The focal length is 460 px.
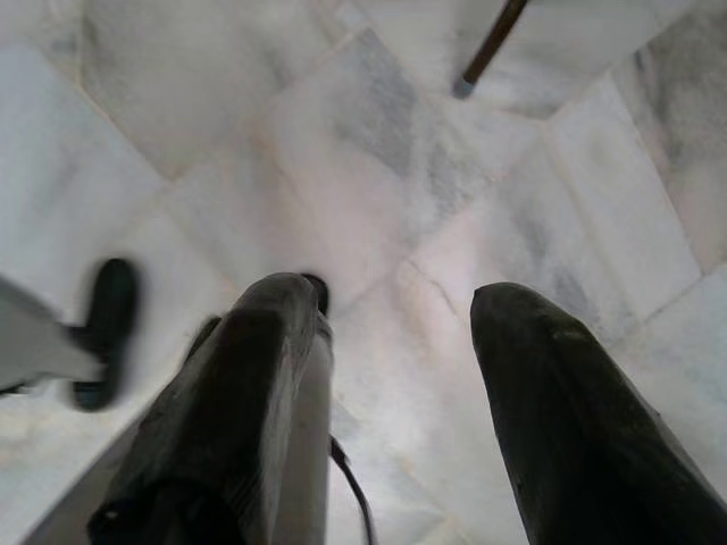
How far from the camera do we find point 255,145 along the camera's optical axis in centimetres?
62.4

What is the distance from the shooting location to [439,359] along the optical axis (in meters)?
0.647

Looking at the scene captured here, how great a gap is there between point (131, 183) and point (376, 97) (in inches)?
13.81

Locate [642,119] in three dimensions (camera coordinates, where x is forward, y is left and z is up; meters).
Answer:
(0.642, -0.393, 0.201)

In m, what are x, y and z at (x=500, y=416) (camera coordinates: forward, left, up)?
(0.084, -0.025, -0.028)

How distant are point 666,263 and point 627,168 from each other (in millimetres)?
148

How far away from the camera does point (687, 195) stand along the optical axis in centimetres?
65.1

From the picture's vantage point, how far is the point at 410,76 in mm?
625

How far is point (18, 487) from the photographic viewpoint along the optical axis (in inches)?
25.17

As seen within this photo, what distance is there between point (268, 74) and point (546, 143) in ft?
1.285

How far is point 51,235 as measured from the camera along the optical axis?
0.621 metres

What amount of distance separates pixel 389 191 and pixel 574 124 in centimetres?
27.4

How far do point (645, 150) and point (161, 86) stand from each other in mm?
671

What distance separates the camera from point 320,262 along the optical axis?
2.081ft

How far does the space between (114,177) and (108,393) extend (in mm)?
289

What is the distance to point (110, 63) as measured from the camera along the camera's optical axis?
0.611m

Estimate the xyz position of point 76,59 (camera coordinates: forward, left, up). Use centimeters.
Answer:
(61.0, 37.5, 26.9)

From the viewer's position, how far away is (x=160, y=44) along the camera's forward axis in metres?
0.613
